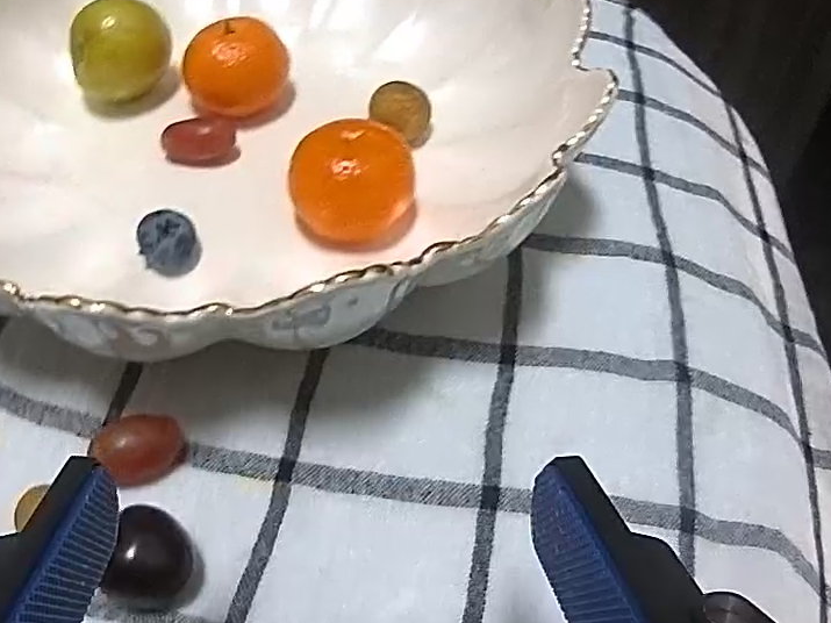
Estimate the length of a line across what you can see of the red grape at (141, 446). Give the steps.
Physical size: about 2.3 cm
Edge pixels: (116, 418), (167, 475)
Apparent size = sqrt((167 - 116)^2 + (475 - 418)^2) = 76 px
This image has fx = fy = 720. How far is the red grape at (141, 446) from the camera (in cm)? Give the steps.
Distance = focal length * physical size / apparent size = 720 * 2.3 / 76 = 21.8 cm
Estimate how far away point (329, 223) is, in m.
0.25
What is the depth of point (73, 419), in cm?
22.1
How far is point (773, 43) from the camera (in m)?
0.60
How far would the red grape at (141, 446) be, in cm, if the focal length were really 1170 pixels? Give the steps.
Distance = focal length * physical size / apparent size = 1170 * 2.3 / 76 = 35.4 cm
